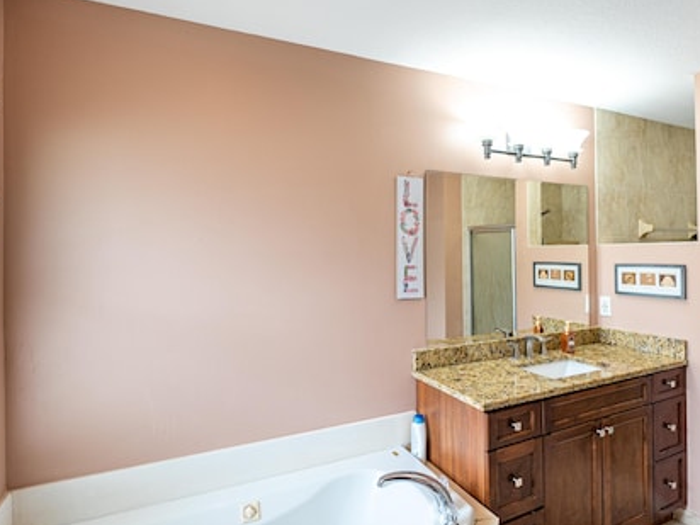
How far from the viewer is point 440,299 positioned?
229 centimetres

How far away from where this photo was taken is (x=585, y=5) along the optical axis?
158 centimetres

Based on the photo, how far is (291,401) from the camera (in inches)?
81.2

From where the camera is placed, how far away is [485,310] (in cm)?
240

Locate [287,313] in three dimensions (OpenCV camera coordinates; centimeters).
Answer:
(-26, 22, 205)

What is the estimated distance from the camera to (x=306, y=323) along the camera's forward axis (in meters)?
2.08

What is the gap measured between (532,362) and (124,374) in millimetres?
1905

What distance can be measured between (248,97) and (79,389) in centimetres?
129

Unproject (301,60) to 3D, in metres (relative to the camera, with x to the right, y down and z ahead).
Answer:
(-0.20, -0.91, 2.04)

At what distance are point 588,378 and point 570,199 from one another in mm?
1184

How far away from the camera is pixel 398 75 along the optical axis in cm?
221

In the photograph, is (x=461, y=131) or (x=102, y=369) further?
(x=461, y=131)

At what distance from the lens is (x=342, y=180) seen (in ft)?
6.94

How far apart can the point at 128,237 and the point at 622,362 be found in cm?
240

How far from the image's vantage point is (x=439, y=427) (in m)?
2.08

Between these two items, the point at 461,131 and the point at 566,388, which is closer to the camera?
the point at 566,388

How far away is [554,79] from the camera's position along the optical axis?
228 cm

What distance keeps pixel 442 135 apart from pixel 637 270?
1.43 meters

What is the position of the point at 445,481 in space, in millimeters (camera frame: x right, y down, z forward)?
(418, 923, 1892)

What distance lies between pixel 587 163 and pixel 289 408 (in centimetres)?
229
